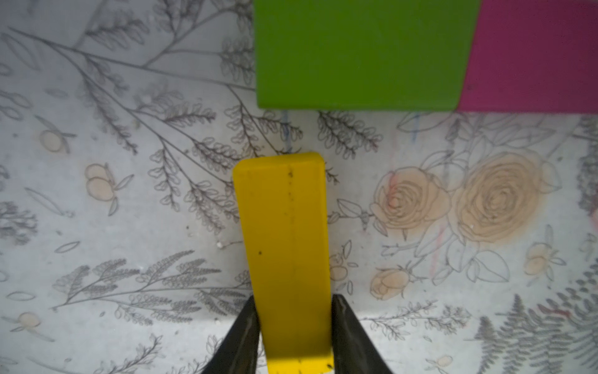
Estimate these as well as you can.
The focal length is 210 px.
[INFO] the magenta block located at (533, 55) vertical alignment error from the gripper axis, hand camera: Up: 9.3 cm
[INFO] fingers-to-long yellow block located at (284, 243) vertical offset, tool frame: Up: 3.8 cm
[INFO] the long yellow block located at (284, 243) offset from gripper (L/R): Left: 0.5 cm
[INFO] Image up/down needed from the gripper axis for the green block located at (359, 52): Up
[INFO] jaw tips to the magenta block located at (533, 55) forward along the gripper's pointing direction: 0.9 cm
